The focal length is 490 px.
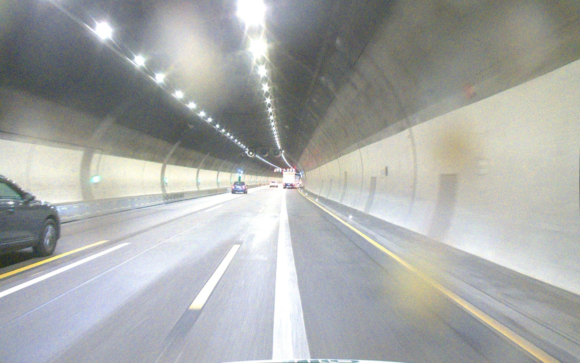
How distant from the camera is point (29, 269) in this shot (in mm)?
8134

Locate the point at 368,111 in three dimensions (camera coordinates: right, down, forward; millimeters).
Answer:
(2960, -2556, 19514)

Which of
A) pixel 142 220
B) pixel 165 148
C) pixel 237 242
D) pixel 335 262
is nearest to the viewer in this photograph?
pixel 335 262

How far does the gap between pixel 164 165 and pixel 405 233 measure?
41.7 m

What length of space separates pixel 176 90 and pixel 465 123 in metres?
27.0

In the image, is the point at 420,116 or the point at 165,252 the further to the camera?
the point at 420,116

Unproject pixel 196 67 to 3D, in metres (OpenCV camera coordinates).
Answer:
(-6.03, -6.50, 30.03)

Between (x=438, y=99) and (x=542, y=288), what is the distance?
6.35 metres

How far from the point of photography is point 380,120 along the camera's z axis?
18705 millimetres

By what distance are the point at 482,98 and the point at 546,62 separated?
2366 millimetres

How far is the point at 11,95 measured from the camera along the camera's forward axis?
20.5 meters

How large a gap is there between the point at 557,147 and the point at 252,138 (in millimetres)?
71642

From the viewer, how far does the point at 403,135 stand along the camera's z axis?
1615cm

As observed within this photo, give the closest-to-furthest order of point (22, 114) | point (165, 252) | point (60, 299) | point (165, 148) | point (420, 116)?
point (60, 299)
point (165, 252)
point (420, 116)
point (22, 114)
point (165, 148)

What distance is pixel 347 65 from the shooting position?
58.1 feet

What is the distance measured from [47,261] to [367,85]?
12024 mm

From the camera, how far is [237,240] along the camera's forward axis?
12.3 meters

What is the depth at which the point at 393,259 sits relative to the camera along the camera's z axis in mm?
9757

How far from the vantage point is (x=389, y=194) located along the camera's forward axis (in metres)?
18.6

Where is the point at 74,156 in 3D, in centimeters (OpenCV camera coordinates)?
(-1325, -128, 2939)

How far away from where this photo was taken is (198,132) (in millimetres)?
53326

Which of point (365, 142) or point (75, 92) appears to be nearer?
point (365, 142)

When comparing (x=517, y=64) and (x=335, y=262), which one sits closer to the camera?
(x=517, y=64)
